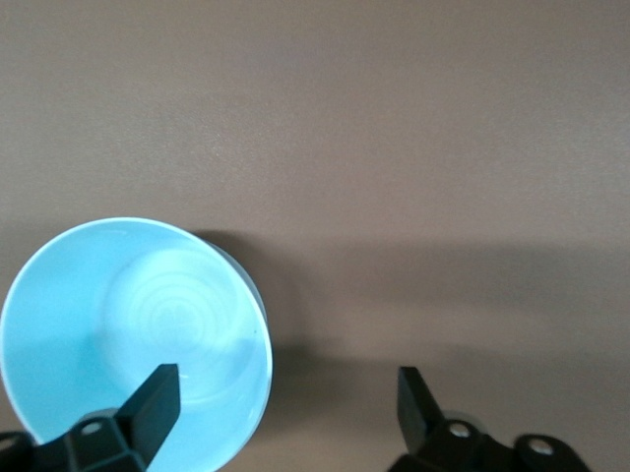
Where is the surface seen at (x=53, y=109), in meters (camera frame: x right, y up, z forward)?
(-0.142, 0.069, 0.204)

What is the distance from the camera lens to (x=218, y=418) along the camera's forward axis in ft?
0.632

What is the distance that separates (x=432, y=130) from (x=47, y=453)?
7.66 inches

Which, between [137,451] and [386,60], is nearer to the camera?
[137,451]

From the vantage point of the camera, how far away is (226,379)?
8.06 inches

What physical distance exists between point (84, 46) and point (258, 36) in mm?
94

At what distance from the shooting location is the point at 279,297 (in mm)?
205

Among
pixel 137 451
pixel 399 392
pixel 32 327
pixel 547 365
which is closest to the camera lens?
pixel 137 451

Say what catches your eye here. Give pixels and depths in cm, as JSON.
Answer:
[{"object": "blue bowl", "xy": [119, 324], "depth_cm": 20.3}]

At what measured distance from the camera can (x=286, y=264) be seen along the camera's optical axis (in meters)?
0.203

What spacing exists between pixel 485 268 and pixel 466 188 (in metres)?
0.043

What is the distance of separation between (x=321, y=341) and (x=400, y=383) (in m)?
0.069

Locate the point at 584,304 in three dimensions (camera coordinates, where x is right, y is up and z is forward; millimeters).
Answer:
(137, -34, 194)

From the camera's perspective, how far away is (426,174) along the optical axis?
0.635 ft

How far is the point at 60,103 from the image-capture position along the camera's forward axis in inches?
8.00

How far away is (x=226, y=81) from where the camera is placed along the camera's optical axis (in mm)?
196

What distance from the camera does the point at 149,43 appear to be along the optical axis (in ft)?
0.646

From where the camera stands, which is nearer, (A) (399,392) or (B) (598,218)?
(A) (399,392)
